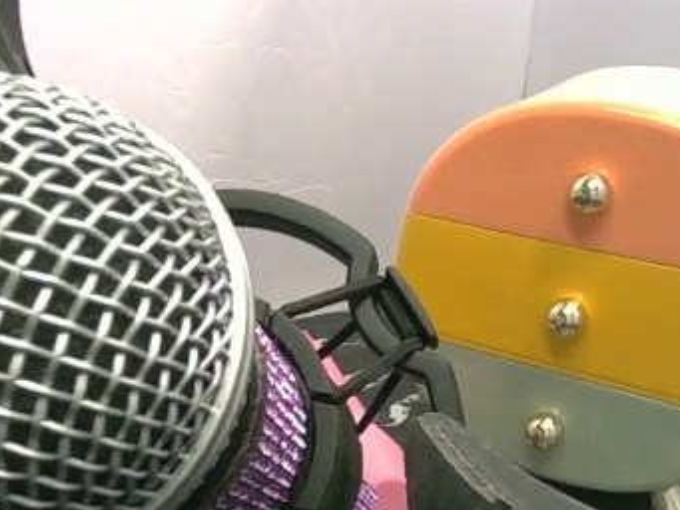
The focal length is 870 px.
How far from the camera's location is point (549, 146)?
1.611ft

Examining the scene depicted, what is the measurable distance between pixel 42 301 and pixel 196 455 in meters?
0.02

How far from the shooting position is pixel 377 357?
166 mm

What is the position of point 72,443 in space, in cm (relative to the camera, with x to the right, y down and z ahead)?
(-2.3, 1.6, 7.2)

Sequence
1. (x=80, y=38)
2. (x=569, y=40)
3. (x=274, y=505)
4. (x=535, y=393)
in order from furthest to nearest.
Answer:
(x=569, y=40)
(x=80, y=38)
(x=535, y=393)
(x=274, y=505)

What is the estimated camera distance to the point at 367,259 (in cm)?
16.9

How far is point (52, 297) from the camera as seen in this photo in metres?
0.07

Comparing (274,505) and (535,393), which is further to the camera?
(535,393)

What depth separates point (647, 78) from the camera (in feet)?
1.81

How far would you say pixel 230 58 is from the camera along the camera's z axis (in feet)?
2.36

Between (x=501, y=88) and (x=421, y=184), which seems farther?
(x=501, y=88)

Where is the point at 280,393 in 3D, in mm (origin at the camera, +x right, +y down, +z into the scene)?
(-9, 21, 130)

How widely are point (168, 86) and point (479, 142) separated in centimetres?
30.0

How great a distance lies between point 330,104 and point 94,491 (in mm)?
720

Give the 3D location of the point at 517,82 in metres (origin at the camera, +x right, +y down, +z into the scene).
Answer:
(0.169, -0.165, 0.870)

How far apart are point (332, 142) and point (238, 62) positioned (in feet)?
0.38

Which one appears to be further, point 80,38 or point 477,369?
point 80,38

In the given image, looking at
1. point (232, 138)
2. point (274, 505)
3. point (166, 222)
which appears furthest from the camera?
point (232, 138)

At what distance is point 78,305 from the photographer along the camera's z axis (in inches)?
2.81

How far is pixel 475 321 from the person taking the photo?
0.54 metres

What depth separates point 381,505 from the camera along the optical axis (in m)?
0.52

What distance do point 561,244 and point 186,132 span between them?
1.144 ft
